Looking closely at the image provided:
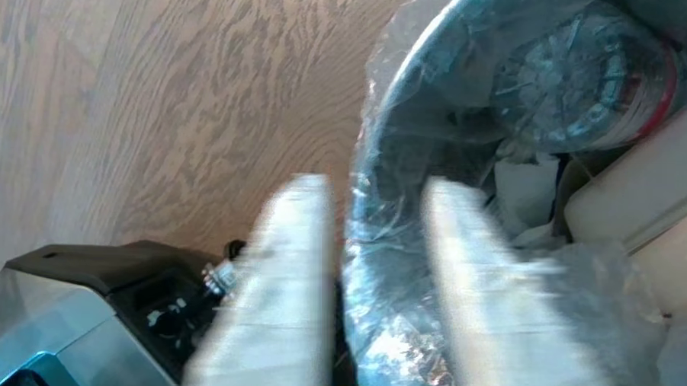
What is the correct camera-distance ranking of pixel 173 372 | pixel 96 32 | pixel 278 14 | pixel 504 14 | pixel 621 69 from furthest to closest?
pixel 96 32 > pixel 278 14 > pixel 173 372 > pixel 621 69 > pixel 504 14

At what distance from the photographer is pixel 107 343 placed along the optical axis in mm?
337

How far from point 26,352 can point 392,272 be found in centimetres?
37.2

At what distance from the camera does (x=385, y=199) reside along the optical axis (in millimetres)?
162

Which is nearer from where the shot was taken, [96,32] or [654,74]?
[654,74]

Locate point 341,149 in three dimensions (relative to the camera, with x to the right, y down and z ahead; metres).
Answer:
(-0.002, -0.043, 0.500)

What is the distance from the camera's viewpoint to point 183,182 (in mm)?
604

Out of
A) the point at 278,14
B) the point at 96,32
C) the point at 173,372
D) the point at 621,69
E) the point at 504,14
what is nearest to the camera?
the point at 504,14

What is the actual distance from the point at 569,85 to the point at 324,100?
1.040 feet

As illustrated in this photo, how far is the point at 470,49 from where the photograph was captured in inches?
6.46

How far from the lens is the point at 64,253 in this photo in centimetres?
43.0

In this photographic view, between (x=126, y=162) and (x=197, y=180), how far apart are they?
122 millimetres

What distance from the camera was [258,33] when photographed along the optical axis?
1.700 ft

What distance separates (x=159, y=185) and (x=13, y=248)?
1.271 feet

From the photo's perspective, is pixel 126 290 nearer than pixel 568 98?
No

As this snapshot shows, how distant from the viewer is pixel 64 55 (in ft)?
2.146

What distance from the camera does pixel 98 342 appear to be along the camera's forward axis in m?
0.341

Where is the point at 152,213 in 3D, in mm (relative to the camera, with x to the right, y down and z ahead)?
(-251, 28, 641)

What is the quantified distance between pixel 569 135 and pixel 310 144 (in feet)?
1.079

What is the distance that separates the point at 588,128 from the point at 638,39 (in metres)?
0.041

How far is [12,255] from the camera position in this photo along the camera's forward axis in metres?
0.817

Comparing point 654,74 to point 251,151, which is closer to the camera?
point 654,74

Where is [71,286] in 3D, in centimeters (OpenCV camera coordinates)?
(-19.4, 6.7, 34.2)
